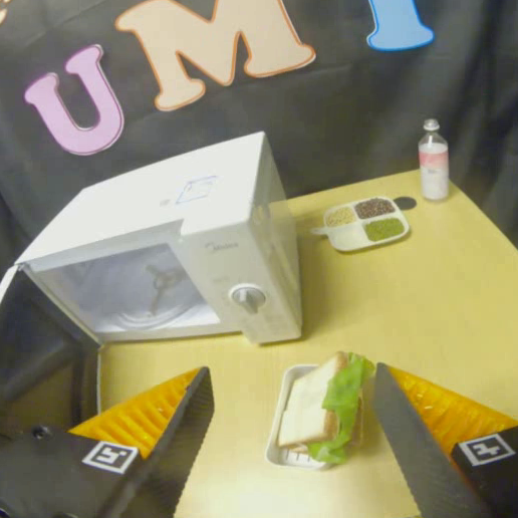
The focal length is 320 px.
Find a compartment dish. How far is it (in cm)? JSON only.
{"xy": [363, 222], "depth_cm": 64.4}
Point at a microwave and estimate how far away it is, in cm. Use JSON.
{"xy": [188, 242], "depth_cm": 34.3}
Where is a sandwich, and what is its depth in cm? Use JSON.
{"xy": [323, 398], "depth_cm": 25.7}
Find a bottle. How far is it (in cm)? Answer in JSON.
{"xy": [434, 162], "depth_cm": 58.1}
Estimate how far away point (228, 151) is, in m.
0.531
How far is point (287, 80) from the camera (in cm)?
61.9
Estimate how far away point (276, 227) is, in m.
0.457
